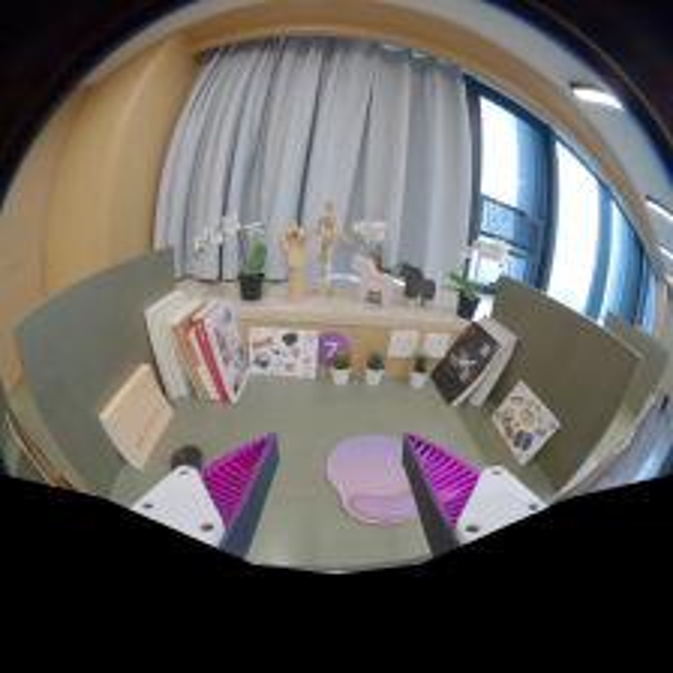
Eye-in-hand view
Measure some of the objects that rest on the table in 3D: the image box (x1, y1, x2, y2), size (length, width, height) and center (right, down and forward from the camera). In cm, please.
- black computer mouse: [171, 445, 201, 469]; [6.8, 6.0, 4.0]; [-31.8, 26.3, 45.1] cm
- purple mouse pad: [327, 436, 418, 523]; [22.2, 16.9, 1.7]; [7.1, 29.3, 49.2] cm

